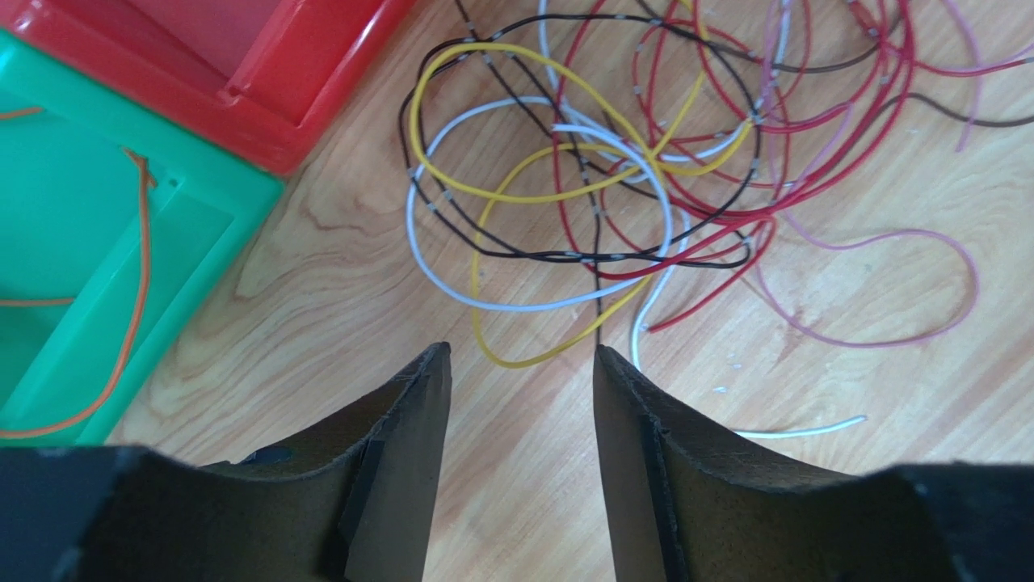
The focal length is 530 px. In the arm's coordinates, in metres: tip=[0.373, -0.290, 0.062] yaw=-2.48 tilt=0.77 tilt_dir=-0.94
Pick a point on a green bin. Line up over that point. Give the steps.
Green bin: at (182, 218)
Spot straight below the gripper: (519, 332)
Offset right in the picture ~ -0.094 m
Offset up in the picture ~ 0.040 m
Picture right, in the arm's axes = (cos(yaw), sin(yaw)) = (cos(-2.48), sin(-2.48)) = (-0.789, -0.614)
Picture up, in the arm's axes = (-sin(yaw), cos(yaw)) = (0.614, -0.789)
Move = offset right * picture right + offset up * picture up = -0.094 * (-0.789, -0.614) + 0.040 * (0.614, -0.789) = (0.099, 0.026) m
Goal = tip + move = (0.373, -0.290) + (0.099, 0.026) = (0.472, -0.264) m
Distance to move = sqrt(0.099**2 + 0.026**2) = 0.102 m
Lined up before the move (within 0.02 m)? 0.102 >= 0.02, so no
